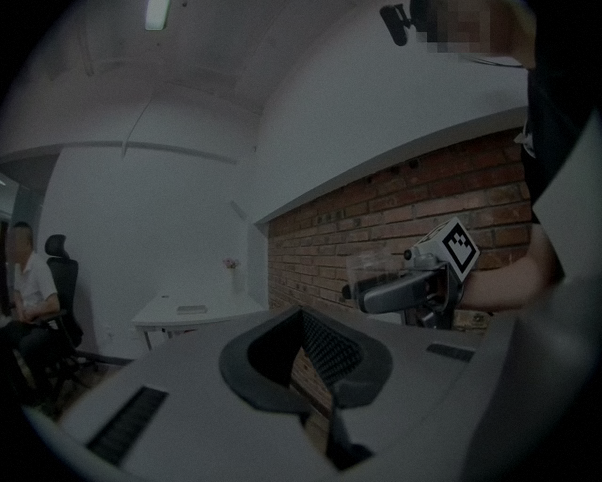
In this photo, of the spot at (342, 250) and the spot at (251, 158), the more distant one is the spot at (251, 158).
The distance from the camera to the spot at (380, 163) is 42.5 centimeters.
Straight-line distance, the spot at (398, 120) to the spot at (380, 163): 15.6 centimeters.
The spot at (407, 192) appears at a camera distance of 43.2 centimeters.
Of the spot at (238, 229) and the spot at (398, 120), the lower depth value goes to the spot at (398, 120).
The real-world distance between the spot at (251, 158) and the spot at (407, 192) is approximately 147.1 centimeters.
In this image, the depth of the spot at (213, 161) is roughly 122.7 centimeters.
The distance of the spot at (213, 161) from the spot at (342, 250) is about 152.4 centimeters.
